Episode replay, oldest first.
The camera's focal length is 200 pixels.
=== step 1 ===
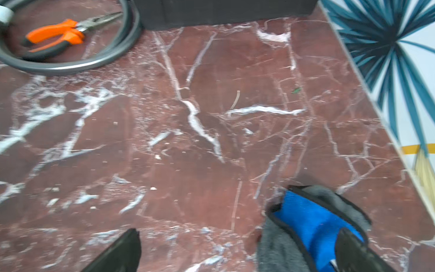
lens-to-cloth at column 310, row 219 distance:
9 inches
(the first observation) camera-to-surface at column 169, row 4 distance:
13 inches
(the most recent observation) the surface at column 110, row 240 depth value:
10 inches
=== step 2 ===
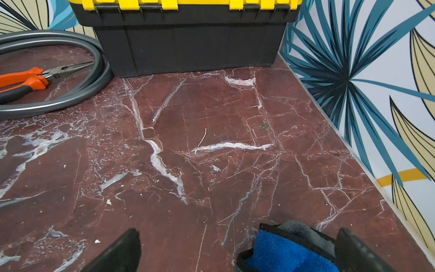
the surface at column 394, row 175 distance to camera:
12 inches
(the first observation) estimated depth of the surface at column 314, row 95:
13 inches
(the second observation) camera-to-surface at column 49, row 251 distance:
9 inches
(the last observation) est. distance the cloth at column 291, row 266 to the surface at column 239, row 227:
3 inches
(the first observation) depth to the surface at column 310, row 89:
13 inches
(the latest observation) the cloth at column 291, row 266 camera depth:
7 inches
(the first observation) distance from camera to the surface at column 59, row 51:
14 inches
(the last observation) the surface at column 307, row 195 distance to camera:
11 inches
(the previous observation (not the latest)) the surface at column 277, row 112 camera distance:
12 inches
